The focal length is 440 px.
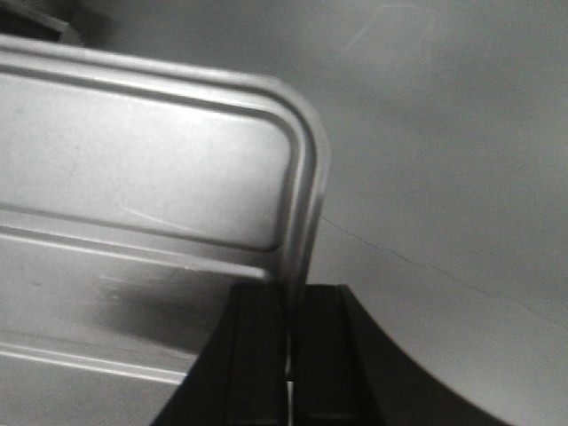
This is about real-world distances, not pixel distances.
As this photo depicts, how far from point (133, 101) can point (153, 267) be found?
0.044m

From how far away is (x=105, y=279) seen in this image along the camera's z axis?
0.394ft

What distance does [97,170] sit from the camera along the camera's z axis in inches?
4.58

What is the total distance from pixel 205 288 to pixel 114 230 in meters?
0.029

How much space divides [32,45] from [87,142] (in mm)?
25

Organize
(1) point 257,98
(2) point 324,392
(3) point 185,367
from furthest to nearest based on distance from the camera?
(3) point 185,367
(1) point 257,98
(2) point 324,392

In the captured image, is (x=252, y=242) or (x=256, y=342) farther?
(x=252, y=242)

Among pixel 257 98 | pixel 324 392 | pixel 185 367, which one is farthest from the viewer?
pixel 185 367

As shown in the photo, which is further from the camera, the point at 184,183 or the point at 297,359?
the point at 184,183

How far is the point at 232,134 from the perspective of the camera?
111 millimetres

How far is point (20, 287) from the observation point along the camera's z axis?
4.92 inches

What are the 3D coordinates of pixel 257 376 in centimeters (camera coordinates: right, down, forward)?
(-0.4, 3.1, 7.8)

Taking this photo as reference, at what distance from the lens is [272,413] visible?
0.070 m

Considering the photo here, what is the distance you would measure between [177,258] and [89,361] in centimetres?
4.6

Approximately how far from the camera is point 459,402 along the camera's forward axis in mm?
68

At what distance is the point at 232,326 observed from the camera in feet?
0.313

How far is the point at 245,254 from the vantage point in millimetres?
118

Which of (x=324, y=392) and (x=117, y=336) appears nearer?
(x=324, y=392)

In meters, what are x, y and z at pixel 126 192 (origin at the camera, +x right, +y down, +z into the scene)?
(-0.042, -0.002, 0.117)

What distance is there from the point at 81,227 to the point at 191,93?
0.155ft

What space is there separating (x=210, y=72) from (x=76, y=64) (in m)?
0.033

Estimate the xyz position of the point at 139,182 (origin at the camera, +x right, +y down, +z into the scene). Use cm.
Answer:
(-3.8, -0.4, 11.6)

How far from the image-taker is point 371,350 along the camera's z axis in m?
0.083
